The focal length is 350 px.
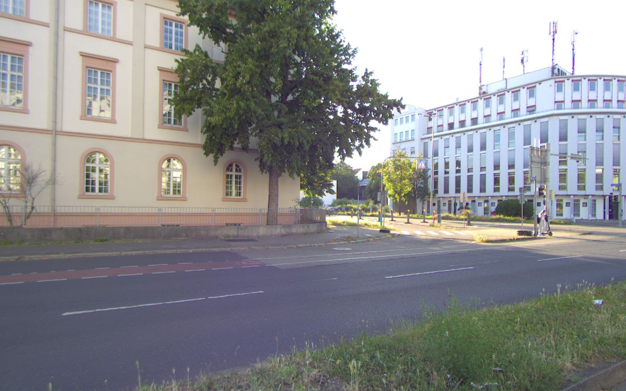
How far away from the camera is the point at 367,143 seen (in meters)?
18.9

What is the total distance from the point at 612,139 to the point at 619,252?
53588 mm

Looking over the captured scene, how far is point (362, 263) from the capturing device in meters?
9.19

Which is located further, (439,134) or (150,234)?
(439,134)

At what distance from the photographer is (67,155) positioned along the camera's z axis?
16.9 meters

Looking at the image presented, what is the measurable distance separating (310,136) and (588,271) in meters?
12.8

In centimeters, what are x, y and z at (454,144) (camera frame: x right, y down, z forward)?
(2699, -932, 6649)

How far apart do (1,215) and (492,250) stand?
68.3 ft

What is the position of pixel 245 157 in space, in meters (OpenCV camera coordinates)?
(-4.13, -2.23, 21.35)

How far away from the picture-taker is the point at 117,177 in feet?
58.7

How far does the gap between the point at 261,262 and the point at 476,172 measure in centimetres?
6187

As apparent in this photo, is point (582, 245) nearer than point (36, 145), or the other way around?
point (582, 245)

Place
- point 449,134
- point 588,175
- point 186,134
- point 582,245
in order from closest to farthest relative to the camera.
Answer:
point 582,245, point 186,134, point 588,175, point 449,134

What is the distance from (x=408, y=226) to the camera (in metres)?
30.2

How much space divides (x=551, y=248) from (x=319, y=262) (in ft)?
31.7

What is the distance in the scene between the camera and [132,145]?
1829 cm

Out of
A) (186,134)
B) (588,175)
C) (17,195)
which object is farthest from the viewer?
(588,175)

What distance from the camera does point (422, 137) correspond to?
72.1 m

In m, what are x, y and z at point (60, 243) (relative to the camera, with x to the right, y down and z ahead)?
(-9.09, 1.68, 12.42)

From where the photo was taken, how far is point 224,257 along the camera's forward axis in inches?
414

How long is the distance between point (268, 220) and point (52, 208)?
10314mm

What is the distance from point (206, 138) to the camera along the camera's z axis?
58.3 feet

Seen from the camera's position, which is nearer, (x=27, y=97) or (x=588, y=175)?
(x=27, y=97)
